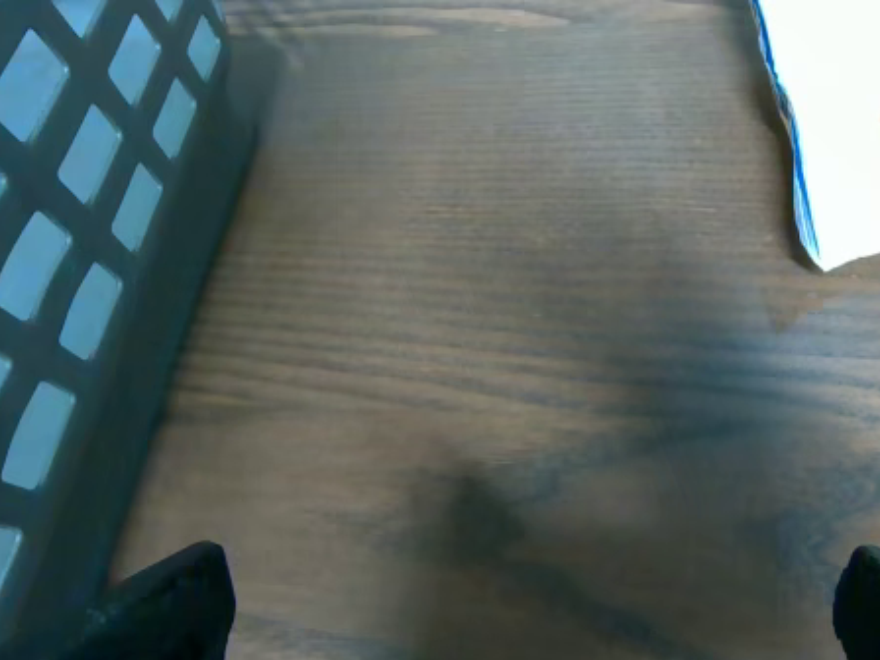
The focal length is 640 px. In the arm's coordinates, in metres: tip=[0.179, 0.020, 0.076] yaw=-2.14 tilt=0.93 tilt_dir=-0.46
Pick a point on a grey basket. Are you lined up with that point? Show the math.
Grey basket: pixel (77, 140)
Spot straight below the gripper: (568, 623)
Error right in the image ≈ -0.118 m
Error up in the image ≈ 0.108 m
Image right, in the arm's axes = (cos(yaw), sin(yaw)) = (cos(-2.14), sin(-2.14)) = (-0.539, -0.842)
Image up, in the arm's axes = (-sin(yaw), cos(yaw)) = (0.842, -0.539)
Move = error right × image right + error up × image up = -0.118 × (-0.539, -0.842) + 0.108 × (0.842, -0.539) = (0.155, 0.041) m
Goal = tip + move = (0.179, 0.020) + (0.155, 0.041) = (0.334, 0.061) m
Length of the move = √(0.155² + 0.041²) = 0.160 m
Lined up (within 0.02 m)? 0.160 ≥ 0.02, so no
